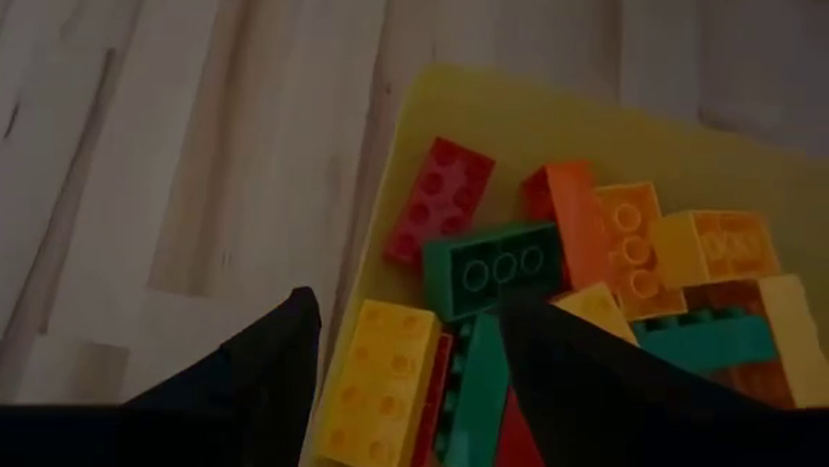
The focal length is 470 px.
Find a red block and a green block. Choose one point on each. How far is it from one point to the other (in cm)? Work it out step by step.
Red block: pixel (453, 177), depth ≈ 22.1 cm
Green block: pixel (502, 259), depth ≈ 20.4 cm
Offset across the image ≈ 4.2 cm
Depth offset = 22.1 - 20.4 = 1.7 cm
Distance = √(offset across the image² + depth offset²) = √(4.2² + 1.7²) = 4.5 cm
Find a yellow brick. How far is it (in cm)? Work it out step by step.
Location: (384, 380)
Edges: (337, 379), (423, 398)
Span in the image = √((423 - 337)² + (398 - 379)²) = 88 px
Real span ≈ 3.4 cm
Depth = focal length × real span / span in the image = 470 × 3.4 / 88 = 18.2 cm
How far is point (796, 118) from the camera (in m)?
0.263
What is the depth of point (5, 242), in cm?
22.9
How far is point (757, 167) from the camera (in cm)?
25.6
